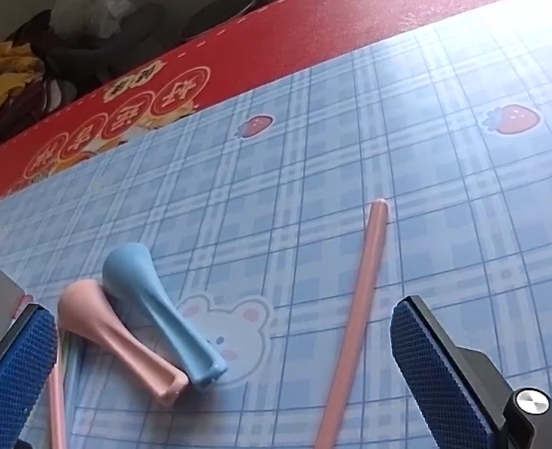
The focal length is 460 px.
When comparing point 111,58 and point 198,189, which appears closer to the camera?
point 198,189

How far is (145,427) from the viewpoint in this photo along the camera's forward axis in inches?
7.57

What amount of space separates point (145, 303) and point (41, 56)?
1009 mm

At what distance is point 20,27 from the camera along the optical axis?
3.570ft

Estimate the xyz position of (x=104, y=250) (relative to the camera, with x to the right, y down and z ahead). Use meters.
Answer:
(-0.119, 0.020, 0.310)

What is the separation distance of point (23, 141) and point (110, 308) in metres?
0.525

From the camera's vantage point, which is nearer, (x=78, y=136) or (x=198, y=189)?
(x=198, y=189)

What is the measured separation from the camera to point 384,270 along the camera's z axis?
19.5cm

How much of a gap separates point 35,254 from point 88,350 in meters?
0.157

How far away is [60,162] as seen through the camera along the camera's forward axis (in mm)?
483

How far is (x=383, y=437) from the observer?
0.146 metres

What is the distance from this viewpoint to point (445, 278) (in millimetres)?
177

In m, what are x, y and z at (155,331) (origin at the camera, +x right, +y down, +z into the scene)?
(-0.061, 0.056, 0.231)

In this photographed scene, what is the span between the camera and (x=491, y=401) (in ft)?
0.254

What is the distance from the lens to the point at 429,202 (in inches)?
8.14

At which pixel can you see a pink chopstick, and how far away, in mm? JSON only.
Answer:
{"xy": [349, 354], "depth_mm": 173}

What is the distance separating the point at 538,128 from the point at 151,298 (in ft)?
0.705
